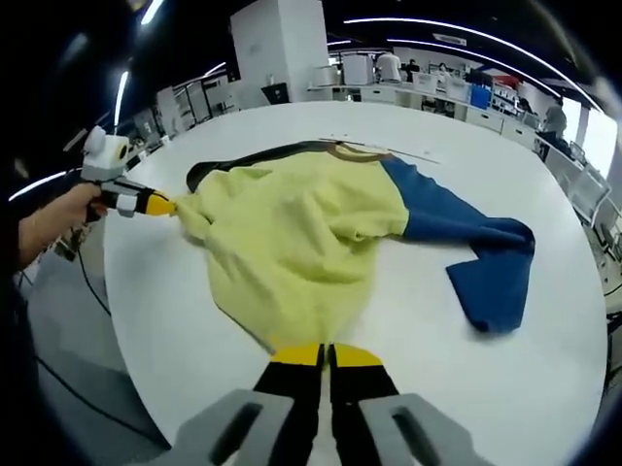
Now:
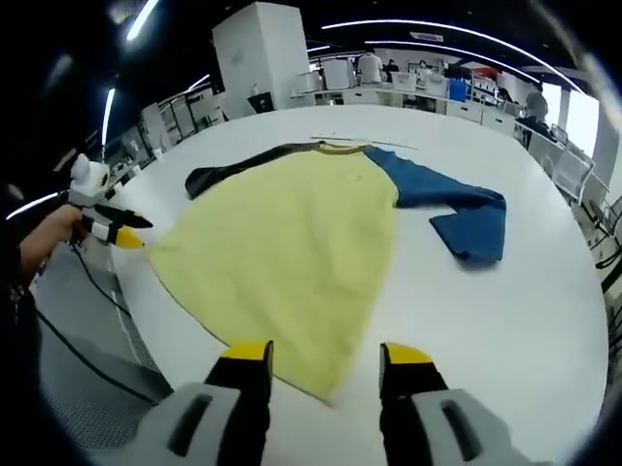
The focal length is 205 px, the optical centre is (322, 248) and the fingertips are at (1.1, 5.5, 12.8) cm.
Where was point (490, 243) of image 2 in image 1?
[511, 305]
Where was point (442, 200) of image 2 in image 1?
[461, 237]
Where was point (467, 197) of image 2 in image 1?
[492, 238]
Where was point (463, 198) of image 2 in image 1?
[486, 239]
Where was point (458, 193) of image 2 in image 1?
[481, 231]
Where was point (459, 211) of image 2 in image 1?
[480, 255]
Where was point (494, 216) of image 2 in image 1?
[519, 264]
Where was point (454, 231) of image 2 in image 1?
[472, 286]
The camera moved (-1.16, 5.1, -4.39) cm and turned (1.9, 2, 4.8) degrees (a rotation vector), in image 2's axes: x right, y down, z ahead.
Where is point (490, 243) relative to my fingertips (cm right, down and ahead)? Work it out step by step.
In image 1: (511, 305)
Lens distortion: too large to triangulate
Estimated depth ≈ 18.5 cm
Right of the camera ≈ 20.2 cm
Down from the camera ≈ -0.6 cm
Offset = (right, down, depth) - fingertips = (20.2, -0.6, 18.5) - (1.1, 5.5, 12.8) = (19.1, -6.1, 5.7) cm
Between the fingers? no
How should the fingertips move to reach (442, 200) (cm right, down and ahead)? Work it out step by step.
In image 1: (461, 237)
Lens distortion: too large to triangulate
Estimated depth ≈ 25.0 cm
Right of the camera ≈ 17.2 cm
Down from the camera ≈ -6.8 cm
Offset = (right, down, depth) - fingertips = (17.2, -6.8, 25.0) - (1.1, 5.5, 12.8) = (16.1, -12.3, 12.2) cm
Between the fingers? no
